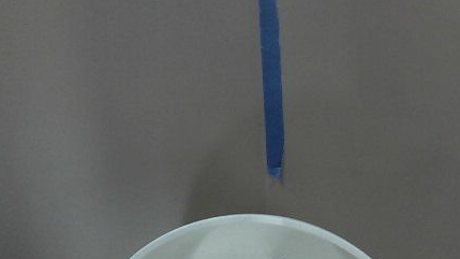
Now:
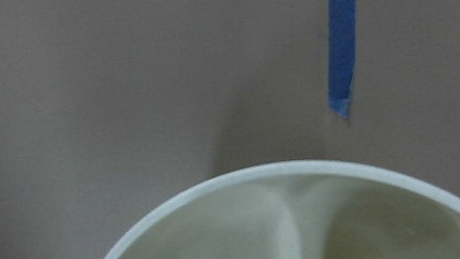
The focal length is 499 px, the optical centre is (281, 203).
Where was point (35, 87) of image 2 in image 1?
[50, 163]
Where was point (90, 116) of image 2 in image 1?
[91, 184]
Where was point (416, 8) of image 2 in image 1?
[325, 104]
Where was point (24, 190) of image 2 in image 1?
[39, 241]
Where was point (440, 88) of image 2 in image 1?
[345, 159]
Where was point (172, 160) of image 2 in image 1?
[153, 215]
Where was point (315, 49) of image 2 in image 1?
[256, 134]
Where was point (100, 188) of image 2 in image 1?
[98, 238]
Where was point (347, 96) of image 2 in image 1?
[280, 165]
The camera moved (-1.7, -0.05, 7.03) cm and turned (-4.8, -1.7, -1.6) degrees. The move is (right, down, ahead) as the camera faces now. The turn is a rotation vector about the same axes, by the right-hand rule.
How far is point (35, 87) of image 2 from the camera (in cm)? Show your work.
Match in image 1: (50, 163)
Lens distortion: small
With the camera's turn undone = (50, 163) rotated by (4.8, 1.7, 1.6) degrees = (67, 115)
Parallax in x = 67 - 35 = 32 px
Pixels from centre = 67 - 281 = -214 px
Depth = (focal length * move right - pixels from centre * move ahead) / parallax = (499 * (-1.7) - (-214) * 7.03) / 32 = (-848.3 - (-1504.42)) / 32 = 656.12 / 32 = 20.5 cm
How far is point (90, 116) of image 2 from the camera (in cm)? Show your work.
Match in image 1: (91, 184)
Lens distortion: small
With the camera's turn undone = (91, 184) rotated by (4.8, 1.7, 1.6) degrees = (108, 137)
Parallax in y = 137 - 116 = 21 px
Pixels from centre = 137 - 203 = -66 px
Depth = (focal length * move down - pixels from centre * move ahead) / parallax = (499 * (-0.05) - (-66) * 7.03) / 21 = (-24.95 - (-463.98)) / 21 = 439.03 / 21 = 20.9 cm
